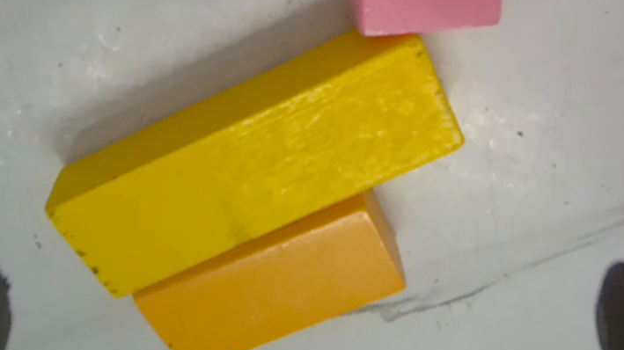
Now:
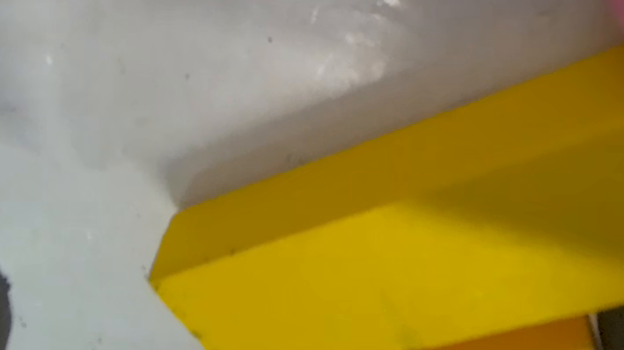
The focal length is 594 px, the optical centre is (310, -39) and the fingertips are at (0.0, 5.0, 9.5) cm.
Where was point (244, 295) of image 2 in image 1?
[114, 215]
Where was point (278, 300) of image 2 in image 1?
[140, 213]
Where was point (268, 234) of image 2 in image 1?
[128, 163]
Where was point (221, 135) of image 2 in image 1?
[89, 106]
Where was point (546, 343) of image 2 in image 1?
[334, 213]
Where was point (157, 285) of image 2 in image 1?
[51, 213]
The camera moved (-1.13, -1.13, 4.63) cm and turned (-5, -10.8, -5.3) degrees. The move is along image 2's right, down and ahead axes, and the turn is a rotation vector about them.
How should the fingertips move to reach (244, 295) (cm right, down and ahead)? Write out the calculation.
Match in image 1: (114, 215)
Lens distortion: small
With the camera's turn undone = (114, 215) rotated by (5, 10.8, 5.3) degrees = (218, 133)
Parallax in y = 133 − 295 = -162 px
Pixels from centre = 133 − (-39) = 172 px
Depth = (focal length × move down − pixels from centre × move ahead) / parallax = (594 × (-1.13) − 172 × 4.63) / (-162) = (-671.22 − 796.36) / (-162) = -1467.58 / (-162) = 9.1 cm
Right of the camera ≈ -1.0 cm
Down from the camera ≈ 4.8 cm
Offset = (right, down, depth) − fingertips = (-1.0, 4.8, 9.1) − (0.0, 5.0, 9.5) = (-1.0, -0.2, -0.4) cm
Between the fingers? yes
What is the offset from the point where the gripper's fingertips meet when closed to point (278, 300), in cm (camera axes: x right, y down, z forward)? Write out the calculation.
Match in image 1: (140, 213)
Lens distortion: small
With the camera's turn undone = (140, 213) rotated by (5, 10.8, 5.3) degrees = (241, 135)
Parallax in y = 135 − 300 = -165 px
Pixels from centre = 135 − (-39) = 174 px
Depth = (focal length × move down − pixels from centre × move ahead) / parallax = (594 × (-1.13) − 174 × 4.63) / (-165) = (-671.22 − 805.62) / (-165) = -1476.84 / (-165) = 9.0 cm
Right of the camera ≈ -0.5 cm
Down from the camera ≈ 4.8 cm
Offset = (right, down, depth) − fingertips = (-0.5, 4.8, 9.0) − (0.0, 5.0, 9.5) = (-0.5, -0.2, -0.5) cm
Between the fingers? yes
